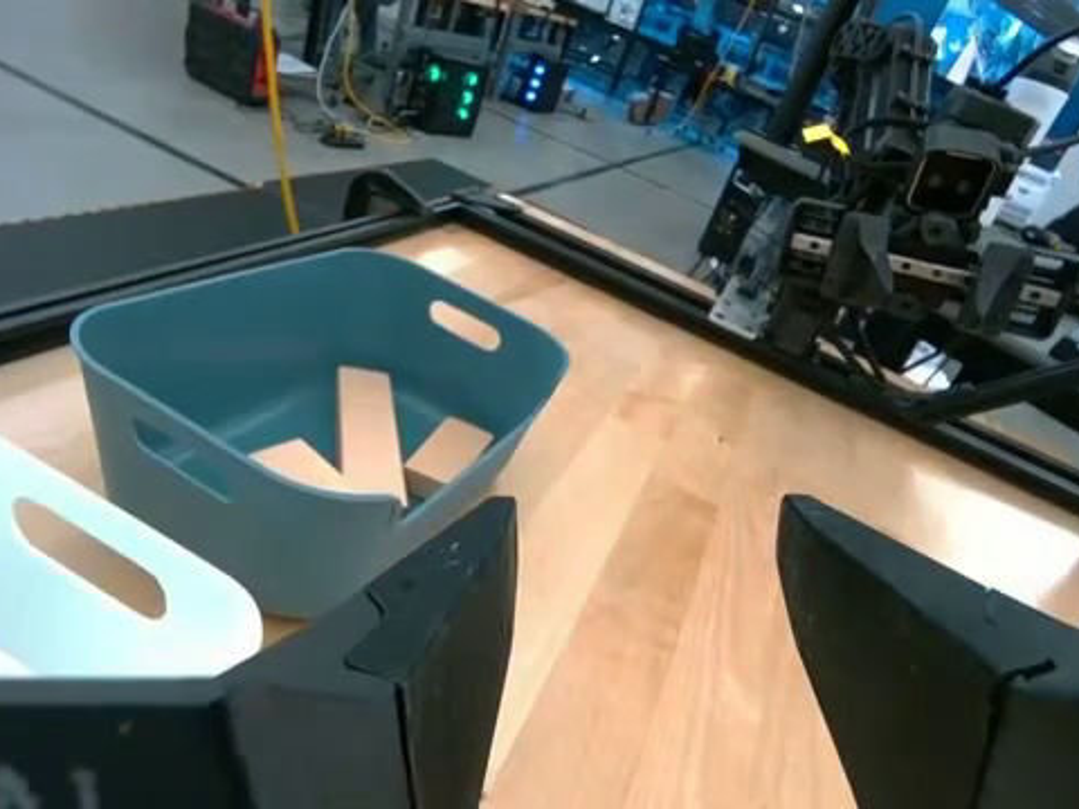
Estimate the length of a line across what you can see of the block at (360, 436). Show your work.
Real span ≈ 3.0 cm
Edges: (340, 439), (395, 433)
Span in the image = √((395 − 340)² + (439 − 433)²) = 55 px
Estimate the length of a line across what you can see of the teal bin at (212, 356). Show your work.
Real span ≈ 21.0 cm
Edges: (106, 483), (558, 380)
Span in the image = √((558 − 106)² + (483 − 380)²) = 464 px
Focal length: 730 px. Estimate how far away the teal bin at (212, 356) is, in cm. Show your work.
Depth = focal length × real span / span in the image = 730 × 21.0 / 464 = 33.0 cm
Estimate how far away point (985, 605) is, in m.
0.07
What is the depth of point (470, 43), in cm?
433.2
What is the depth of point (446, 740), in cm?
7.0
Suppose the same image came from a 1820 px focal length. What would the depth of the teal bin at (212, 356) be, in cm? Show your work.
Depth = focal length × real span / span in the image = 1820 × 21.0 / 464 = 82.4 cm
